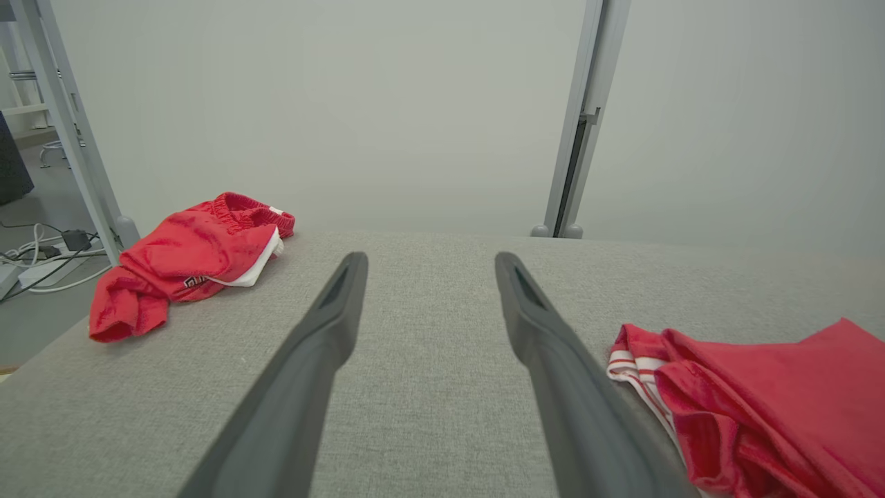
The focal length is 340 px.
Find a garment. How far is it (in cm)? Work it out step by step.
Location: (207, 251)
Endpoints: (92, 303), (290, 214)
Size in the image = √((290 - 92)² + (303 - 214)²) = 217 px
Physical size ≈ 22.5 cm
Distance = focal length × physical size / size in the image = 340 × 22.5 / 217 = 35.3 cm
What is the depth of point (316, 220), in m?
0.791
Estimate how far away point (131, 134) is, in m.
0.702
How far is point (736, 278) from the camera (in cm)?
36.8
